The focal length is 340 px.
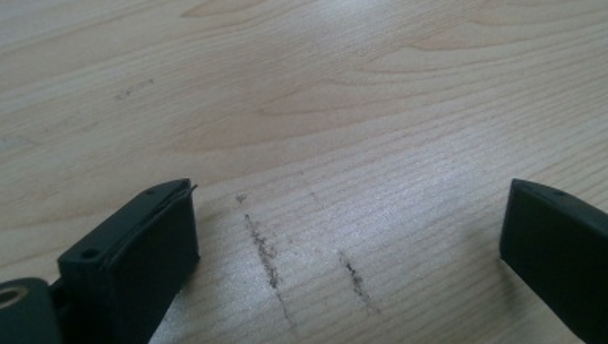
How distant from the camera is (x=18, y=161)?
0.111m

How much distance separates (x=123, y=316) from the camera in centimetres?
6.1

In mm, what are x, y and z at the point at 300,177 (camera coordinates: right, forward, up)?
(-1, 109, -2)

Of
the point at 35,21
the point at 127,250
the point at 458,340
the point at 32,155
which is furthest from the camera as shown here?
the point at 35,21

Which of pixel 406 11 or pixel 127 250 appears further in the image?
pixel 406 11

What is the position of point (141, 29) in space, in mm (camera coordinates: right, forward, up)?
(-63, 134, 56)

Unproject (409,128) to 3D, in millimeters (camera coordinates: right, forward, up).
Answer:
(36, 116, 15)

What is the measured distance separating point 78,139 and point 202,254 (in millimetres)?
59

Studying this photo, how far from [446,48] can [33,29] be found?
159 mm

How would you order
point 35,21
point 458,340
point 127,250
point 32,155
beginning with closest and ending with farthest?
point 127,250
point 458,340
point 32,155
point 35,21

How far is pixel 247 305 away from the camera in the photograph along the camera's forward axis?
94mm

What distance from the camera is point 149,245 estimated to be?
68 mm

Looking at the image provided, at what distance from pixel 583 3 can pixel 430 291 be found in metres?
0.139

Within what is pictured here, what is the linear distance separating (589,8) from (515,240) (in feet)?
0.401

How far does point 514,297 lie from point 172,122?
118 mm

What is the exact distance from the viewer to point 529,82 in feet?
0.406

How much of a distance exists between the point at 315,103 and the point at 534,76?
0.271 ft

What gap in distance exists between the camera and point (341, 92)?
12.2 centimetres

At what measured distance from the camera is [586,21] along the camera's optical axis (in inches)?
5.35

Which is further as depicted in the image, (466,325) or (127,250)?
(466,325)

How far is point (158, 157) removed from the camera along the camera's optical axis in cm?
11.2

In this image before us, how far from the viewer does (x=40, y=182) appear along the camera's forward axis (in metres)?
0.109

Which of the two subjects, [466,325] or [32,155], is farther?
[32,155]
